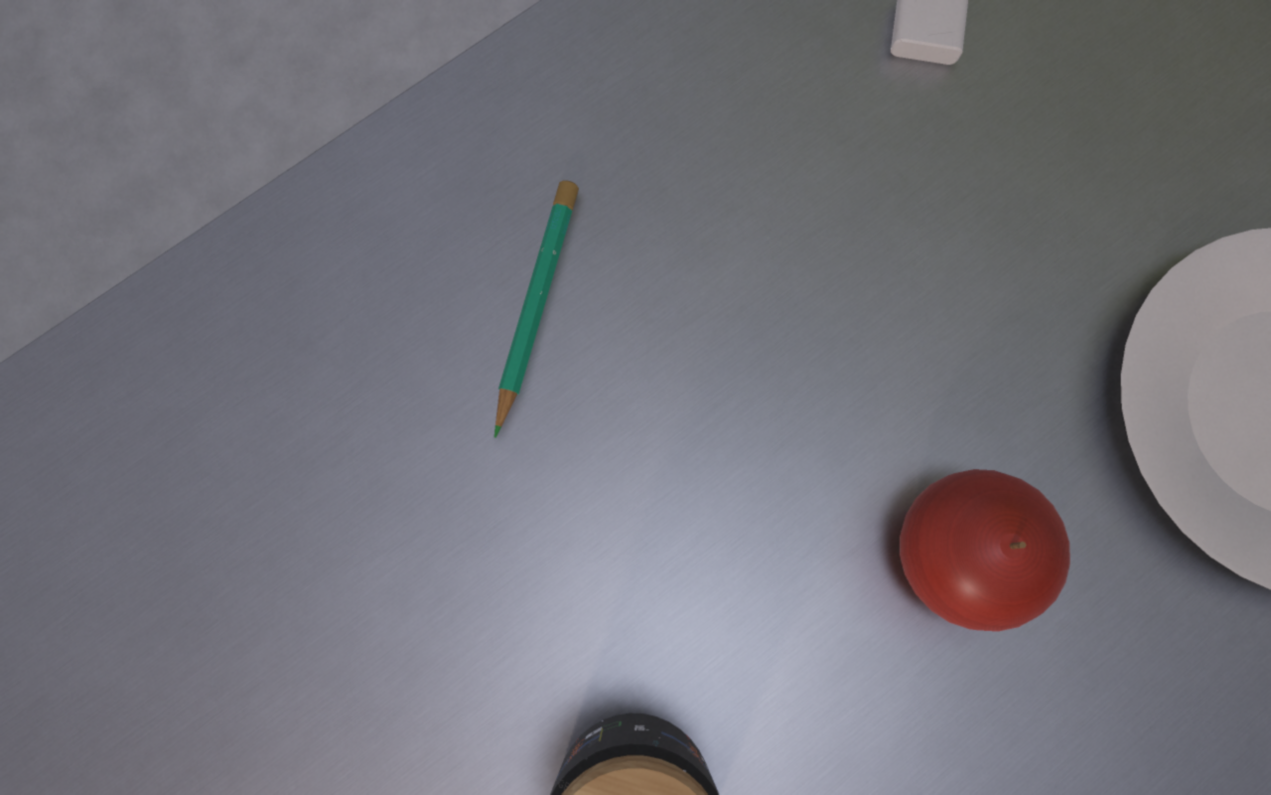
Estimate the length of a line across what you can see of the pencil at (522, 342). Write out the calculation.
Actual span ≈ 13.7 cm
Edge pixels: (494, 437), (570, 181)
Apparent span = √((570 - 494)² + (437 - 181)²) = 267 px
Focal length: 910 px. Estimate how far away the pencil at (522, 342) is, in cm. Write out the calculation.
Distance = focal length × actual span / apparent span = 910 × 13.7 / 267 = 46.7 cm
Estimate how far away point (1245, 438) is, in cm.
44.7
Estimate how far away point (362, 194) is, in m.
0.476
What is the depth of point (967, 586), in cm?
37.8
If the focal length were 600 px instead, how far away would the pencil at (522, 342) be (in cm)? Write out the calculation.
Distance = focal length × actual span / apparent span = 600 × 13.7 / 267 = 30.8 cm
